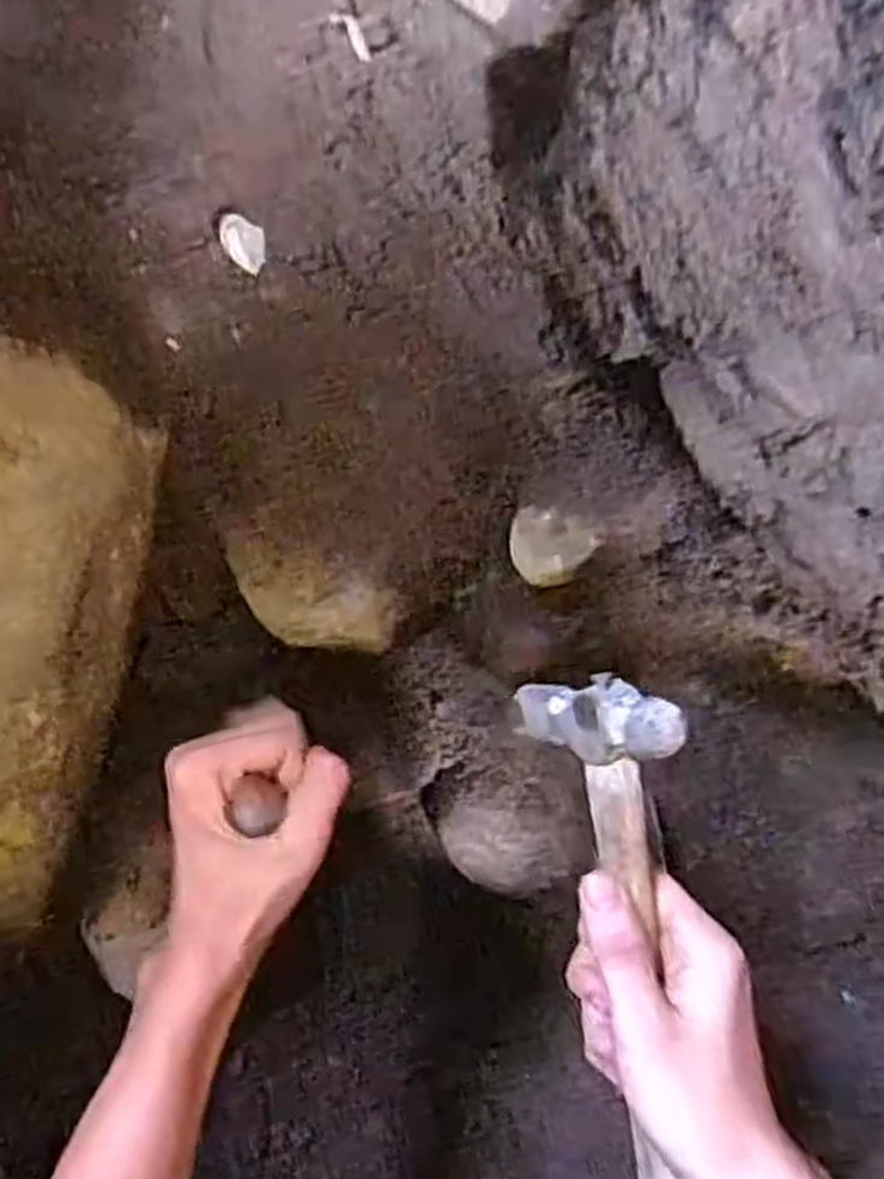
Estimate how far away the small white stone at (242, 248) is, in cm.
52.1
